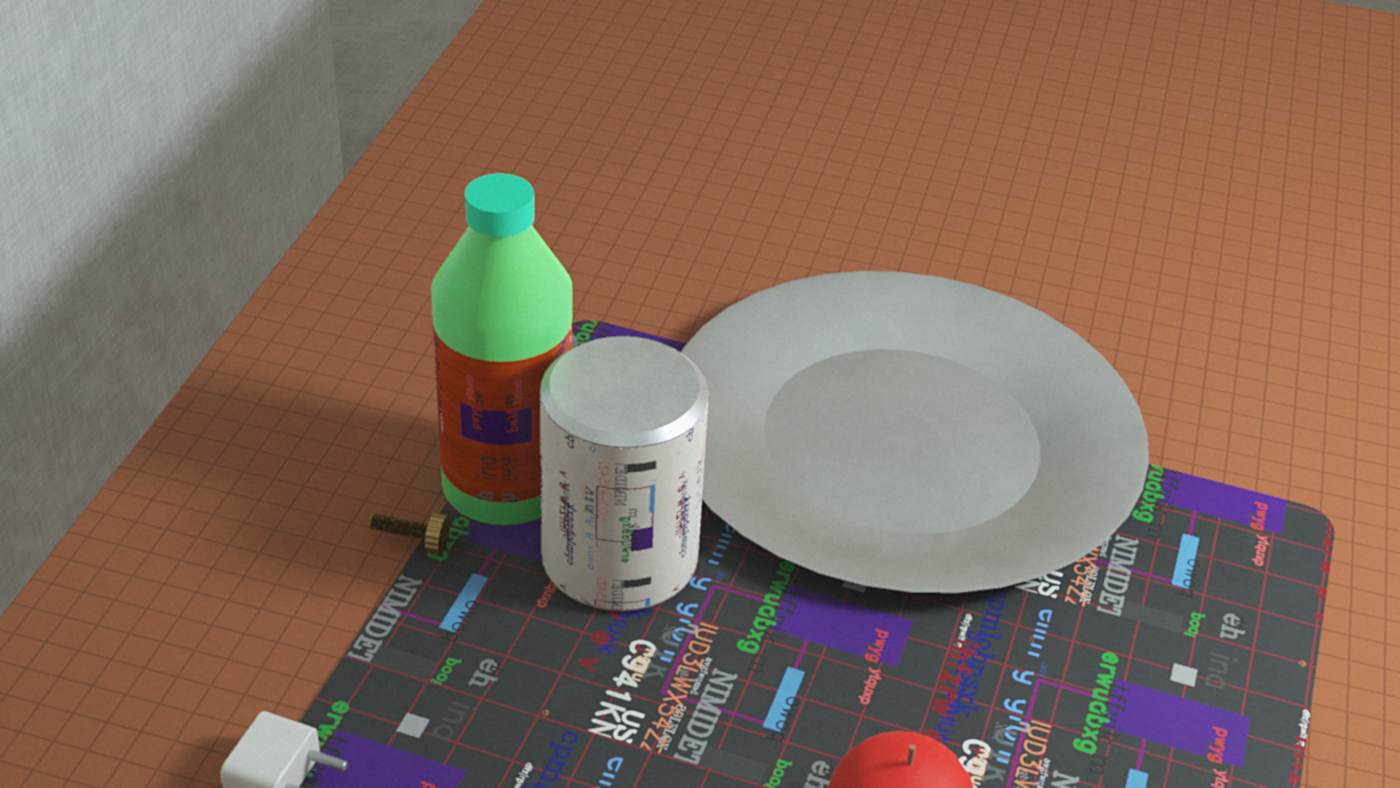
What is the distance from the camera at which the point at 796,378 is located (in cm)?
100.6

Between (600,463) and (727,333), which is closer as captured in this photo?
(600,463)

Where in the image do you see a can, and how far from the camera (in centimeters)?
(622,471), 81.6 centimeters

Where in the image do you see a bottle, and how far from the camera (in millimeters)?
(496, 352), 848 millimeters

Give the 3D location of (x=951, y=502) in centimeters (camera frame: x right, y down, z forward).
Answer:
(12.5, 5.4, 93.9)

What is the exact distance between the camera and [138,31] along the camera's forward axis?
4.359ft

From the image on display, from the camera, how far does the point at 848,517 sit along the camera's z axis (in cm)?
92.8

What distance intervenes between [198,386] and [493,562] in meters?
0.20

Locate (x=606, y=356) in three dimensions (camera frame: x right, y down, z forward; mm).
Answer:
(-42, -17, 846)

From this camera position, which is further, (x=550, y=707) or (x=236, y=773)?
(x=550, y=707)

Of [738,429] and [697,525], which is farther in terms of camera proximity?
[738,429]

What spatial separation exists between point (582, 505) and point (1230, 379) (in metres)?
0.40

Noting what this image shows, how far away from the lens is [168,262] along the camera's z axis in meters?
1.45

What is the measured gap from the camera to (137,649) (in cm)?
84.9

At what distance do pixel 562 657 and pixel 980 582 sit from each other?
0.20m

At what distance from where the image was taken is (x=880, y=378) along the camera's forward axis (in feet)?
3.31

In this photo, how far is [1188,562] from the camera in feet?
3.02

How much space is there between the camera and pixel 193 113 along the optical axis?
1434mm

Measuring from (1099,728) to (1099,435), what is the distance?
18.4 cm
